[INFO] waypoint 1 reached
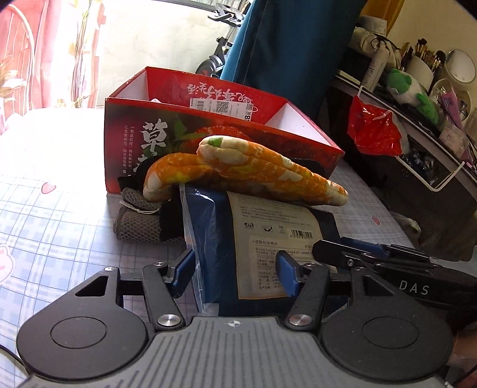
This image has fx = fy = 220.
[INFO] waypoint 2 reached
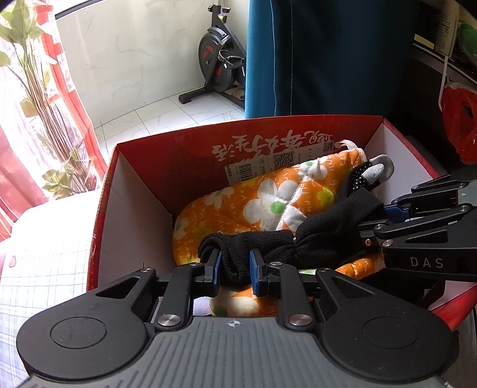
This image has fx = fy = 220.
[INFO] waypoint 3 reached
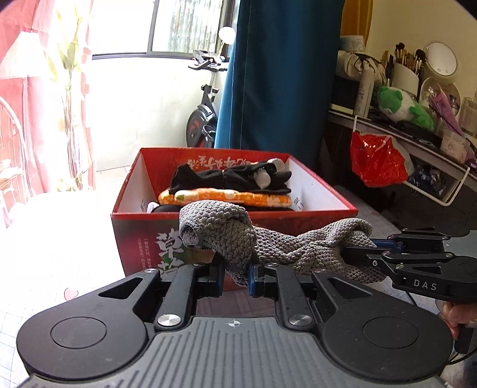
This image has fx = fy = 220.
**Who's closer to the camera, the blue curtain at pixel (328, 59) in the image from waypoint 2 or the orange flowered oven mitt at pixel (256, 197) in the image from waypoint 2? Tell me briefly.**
The orange flowered oven mitt, I think.

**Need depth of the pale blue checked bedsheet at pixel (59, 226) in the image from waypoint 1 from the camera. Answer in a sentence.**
The camera is 19.8 centimetres from the pale blue checked bedsheet at pixel (59, 226) in the image from waypoint 1.

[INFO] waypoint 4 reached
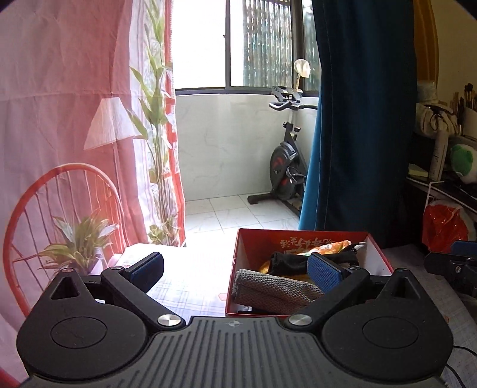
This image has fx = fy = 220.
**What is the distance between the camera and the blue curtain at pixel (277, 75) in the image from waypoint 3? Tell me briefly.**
Estimated at 47.1 centimetres.

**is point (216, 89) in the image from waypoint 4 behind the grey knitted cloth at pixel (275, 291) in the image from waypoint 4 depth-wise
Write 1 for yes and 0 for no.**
1

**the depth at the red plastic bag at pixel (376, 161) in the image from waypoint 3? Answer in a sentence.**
Its depth is about 44.5 centimetres.

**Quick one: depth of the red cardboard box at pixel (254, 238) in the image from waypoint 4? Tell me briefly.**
47.7 centimetres or so.

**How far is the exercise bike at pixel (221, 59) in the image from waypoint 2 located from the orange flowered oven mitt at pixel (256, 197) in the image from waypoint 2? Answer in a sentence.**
It comes to 125.7 centimetres.

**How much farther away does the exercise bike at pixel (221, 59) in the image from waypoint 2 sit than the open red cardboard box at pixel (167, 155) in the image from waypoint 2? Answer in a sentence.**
I'd say 92.6 centimetres.

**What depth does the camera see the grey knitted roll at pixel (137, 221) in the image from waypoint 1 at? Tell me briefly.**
21.7 centimetres or so.

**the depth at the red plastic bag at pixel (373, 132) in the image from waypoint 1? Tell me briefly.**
About 43.7 centimetres from the camera.

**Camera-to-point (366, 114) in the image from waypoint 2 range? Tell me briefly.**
About 34.5 centimetres from the camera.

